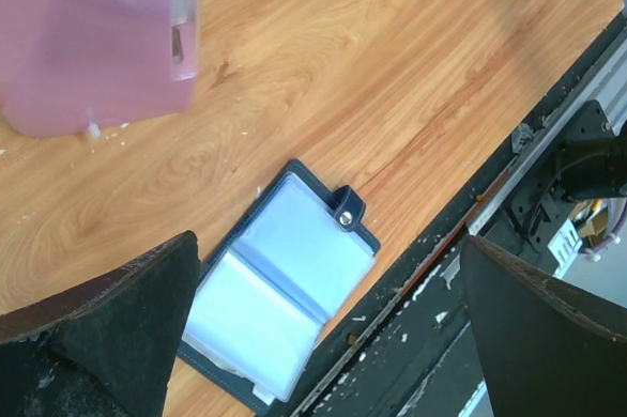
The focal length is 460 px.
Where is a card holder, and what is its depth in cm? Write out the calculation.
Position in the image: (292, 260)
Opposite edges: (215, 381), (335, 192)
Size in pixels = √((335 - 215)² + (381 - 192)²) = 224 px
True size ≈ 16.0 cm
Distance = focal length · true size / size in pixels = 460 · 16.0 / 224 = 32.9 cm
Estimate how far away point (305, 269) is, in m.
0.336
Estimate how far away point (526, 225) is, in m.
0.466
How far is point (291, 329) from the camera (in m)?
0.328
